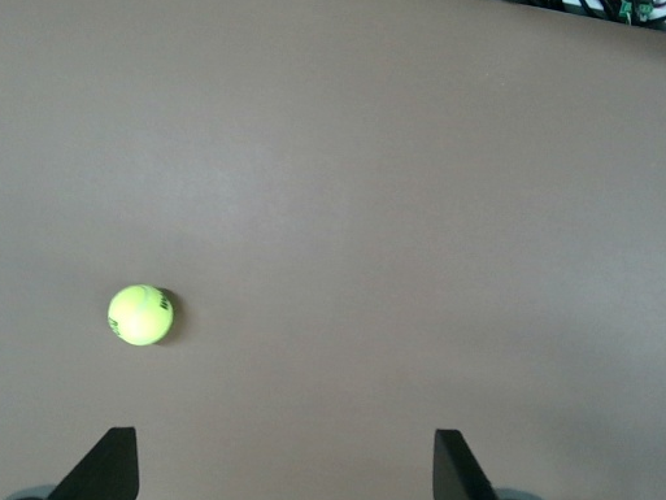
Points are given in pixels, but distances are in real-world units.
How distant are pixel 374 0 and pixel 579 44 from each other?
0.23 metres

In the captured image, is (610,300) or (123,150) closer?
(610,300)

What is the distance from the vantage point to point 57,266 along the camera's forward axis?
2.010 feet

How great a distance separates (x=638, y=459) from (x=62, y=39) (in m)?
0.83

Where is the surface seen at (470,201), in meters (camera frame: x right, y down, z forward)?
(0.152, -0.053, 0.565)

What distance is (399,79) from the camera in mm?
572

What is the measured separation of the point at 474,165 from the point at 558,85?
4.84 inches

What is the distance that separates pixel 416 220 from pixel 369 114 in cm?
13.0

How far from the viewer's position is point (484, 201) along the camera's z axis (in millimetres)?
563

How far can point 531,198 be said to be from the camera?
558 mm

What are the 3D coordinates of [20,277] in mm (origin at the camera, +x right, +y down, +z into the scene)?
(-395, 34, 618)

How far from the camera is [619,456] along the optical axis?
548mm

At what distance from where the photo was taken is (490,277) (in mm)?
562

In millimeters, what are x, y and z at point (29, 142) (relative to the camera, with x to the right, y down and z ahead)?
(-379, -135, 616)

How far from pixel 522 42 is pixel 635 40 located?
11.5cm

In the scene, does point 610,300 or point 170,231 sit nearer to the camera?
point 610,300

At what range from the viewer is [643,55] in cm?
54.8

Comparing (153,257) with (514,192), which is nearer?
(514,192)

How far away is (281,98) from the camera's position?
0.58m

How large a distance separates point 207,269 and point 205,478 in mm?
254

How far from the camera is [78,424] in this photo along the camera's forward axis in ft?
2.00
